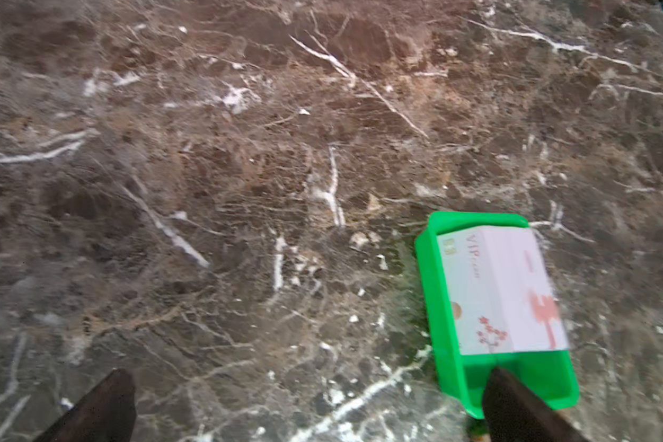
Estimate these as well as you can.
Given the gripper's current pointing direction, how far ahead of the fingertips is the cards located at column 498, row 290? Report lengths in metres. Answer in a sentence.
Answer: To be level with the cards located at column 498, row 290, the gripper must still advance 0.139 m.
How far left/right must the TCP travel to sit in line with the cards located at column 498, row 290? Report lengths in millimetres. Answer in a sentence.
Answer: Seen from the wrist camera, the cards located at column 498, row 290 is offset from the fingertips by 145 mm to the right.
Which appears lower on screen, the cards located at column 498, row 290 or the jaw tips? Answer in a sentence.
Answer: In the picture, the jaw tips appear lower than the cards located at column 498, row 290.
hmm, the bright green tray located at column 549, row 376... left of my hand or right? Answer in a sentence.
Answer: The bright green tray located at column 549, row 376 is positioned to the gripper's right.
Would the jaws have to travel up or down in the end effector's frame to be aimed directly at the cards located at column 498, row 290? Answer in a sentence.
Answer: To aim directly at the cards located at column 498, row 290, the end effector must shift, in its own frame, down.
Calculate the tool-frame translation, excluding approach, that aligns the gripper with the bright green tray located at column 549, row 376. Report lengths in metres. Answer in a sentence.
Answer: To center the bright green tray located at column 549, row 376 on the tool axis, the gripper moves 0.185 m to the right and 0.151 m down.
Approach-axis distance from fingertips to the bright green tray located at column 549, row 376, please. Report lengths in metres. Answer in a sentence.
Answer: Moving straight along its axis, the tool tip reaches the level of the bright green tray located at column 549, row 376 after 0.114 m.
